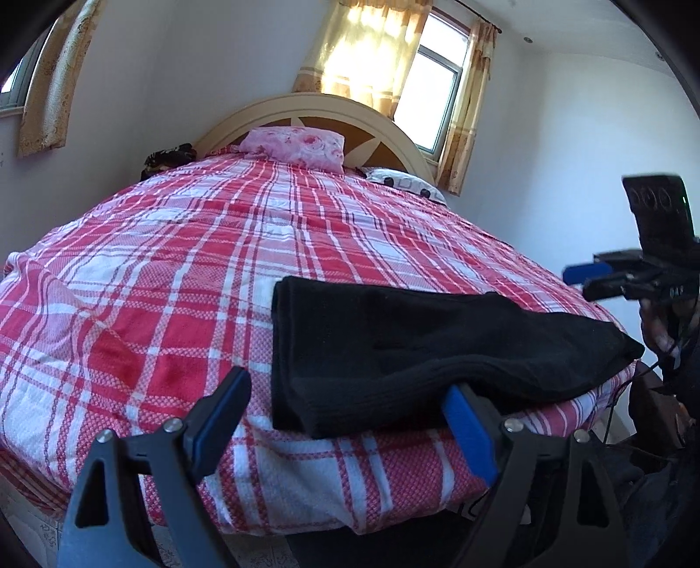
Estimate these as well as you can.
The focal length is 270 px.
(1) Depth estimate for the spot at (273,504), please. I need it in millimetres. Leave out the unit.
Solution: 87
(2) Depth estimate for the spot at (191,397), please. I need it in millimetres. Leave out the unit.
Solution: 113
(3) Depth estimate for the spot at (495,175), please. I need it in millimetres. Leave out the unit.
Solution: 2100
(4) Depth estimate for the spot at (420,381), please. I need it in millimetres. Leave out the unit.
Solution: 109
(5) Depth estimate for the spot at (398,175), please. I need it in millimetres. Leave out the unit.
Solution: 1577
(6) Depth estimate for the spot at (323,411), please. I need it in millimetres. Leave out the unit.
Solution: 107
